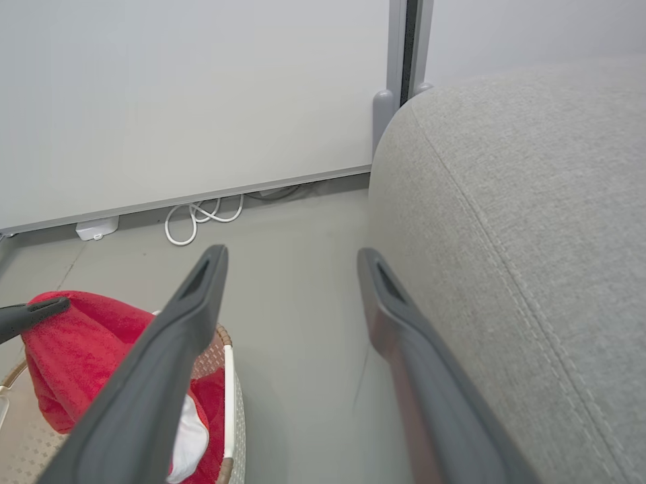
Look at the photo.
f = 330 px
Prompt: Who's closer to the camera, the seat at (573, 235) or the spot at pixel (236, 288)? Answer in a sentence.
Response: The nearer to the camera, of the seat at (573, 235) and the spot at pixel (236, 288), is the seat at (573, 235).

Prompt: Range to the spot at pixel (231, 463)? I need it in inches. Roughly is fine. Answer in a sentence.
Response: From where the picture was taken, the spot at pixel (231, 463) is about 11 inches away.

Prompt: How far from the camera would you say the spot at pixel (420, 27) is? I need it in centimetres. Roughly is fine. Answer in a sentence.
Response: The camera is separated from the spot at pixel (420, 27) by 57 centimetres.

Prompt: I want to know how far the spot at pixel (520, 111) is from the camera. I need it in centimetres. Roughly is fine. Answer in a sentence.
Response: The depth of the spot at pixel (520, 111) is 29 centimetres.

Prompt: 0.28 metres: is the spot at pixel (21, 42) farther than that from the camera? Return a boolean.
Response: True

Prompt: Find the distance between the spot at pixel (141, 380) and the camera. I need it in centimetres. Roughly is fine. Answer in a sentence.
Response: The distance between the lens and the spot at pixel (141, 380) is 6 centimetres.

